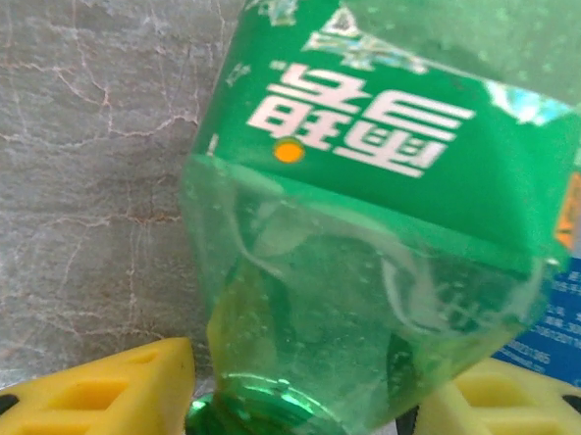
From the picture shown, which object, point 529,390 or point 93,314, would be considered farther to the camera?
point 93,314

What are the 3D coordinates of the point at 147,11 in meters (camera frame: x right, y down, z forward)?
(-0.032, -0.046, 0.085)

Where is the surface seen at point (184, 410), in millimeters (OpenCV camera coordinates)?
(-23, 43, 86)

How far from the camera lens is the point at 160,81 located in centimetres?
8.7

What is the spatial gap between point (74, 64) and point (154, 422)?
75mm

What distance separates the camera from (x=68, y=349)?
0.283 ft

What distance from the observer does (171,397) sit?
78 millimetres

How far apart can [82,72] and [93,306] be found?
0.170 feet

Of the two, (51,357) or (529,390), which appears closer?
(529,390)

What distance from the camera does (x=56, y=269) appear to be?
0.084 meters

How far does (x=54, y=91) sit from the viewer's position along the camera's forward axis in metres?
0.081

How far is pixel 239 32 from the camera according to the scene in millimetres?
81

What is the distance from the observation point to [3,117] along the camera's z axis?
0.257 feet

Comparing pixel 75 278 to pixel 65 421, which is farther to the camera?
pixel 75 278

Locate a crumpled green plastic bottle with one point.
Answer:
(370,220)

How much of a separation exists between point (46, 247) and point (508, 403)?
3.80 inches

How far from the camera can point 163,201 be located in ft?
0.294
